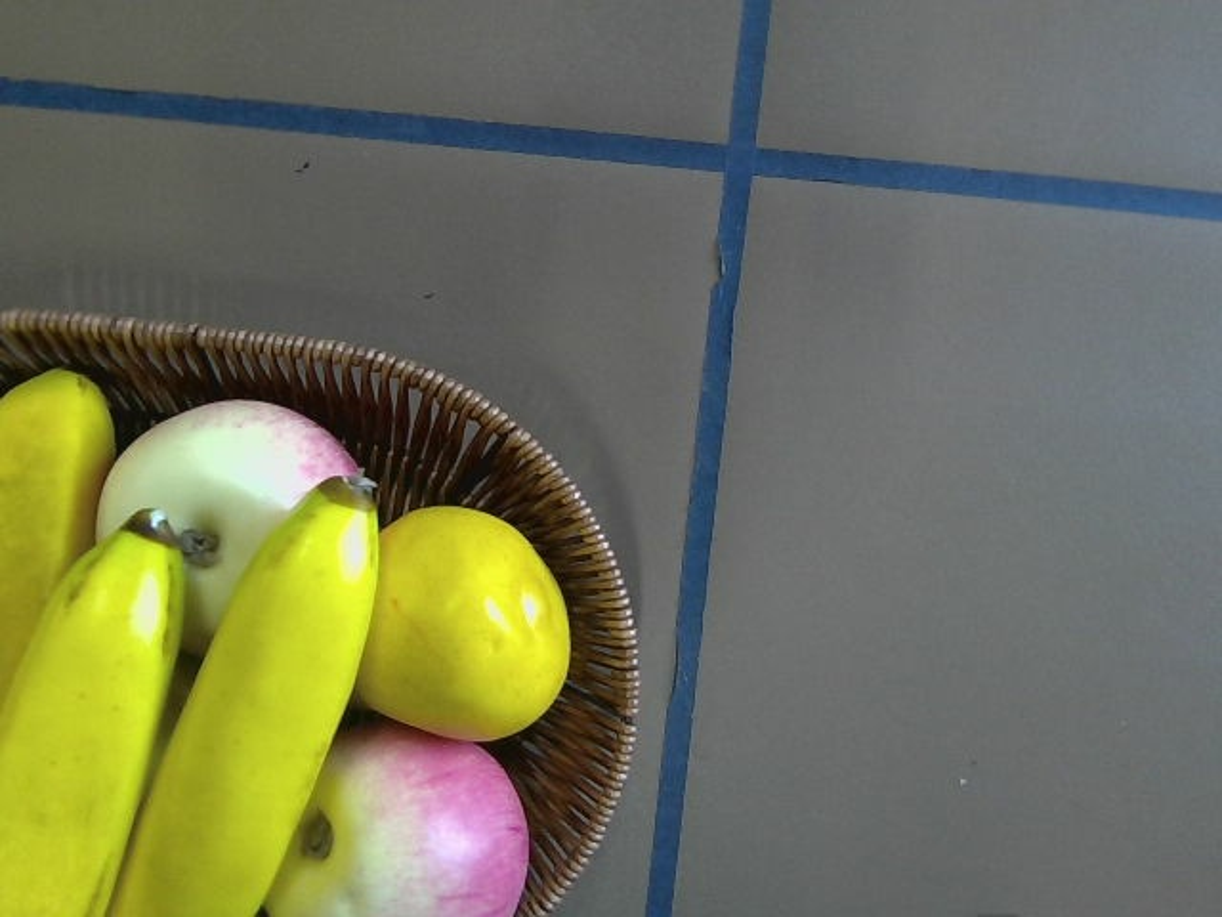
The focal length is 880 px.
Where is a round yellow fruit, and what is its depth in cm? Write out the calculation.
Position in the image: (457, 619)
Edges: (452, 739), (488, 514)
Apparent span = sqrt((488 - 452)**2 + (739 - 514)**2) = 228 px
Physical span ~ 6.9 cm
Depth = focal length * physical span / apparent span = 880 * 6.9 / 228 = 26.6 cm
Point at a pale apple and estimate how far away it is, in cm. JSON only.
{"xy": [220, 478], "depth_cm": 25.7}
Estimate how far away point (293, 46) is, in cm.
32.2
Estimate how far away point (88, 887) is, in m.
0.221
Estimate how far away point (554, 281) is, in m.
0.328
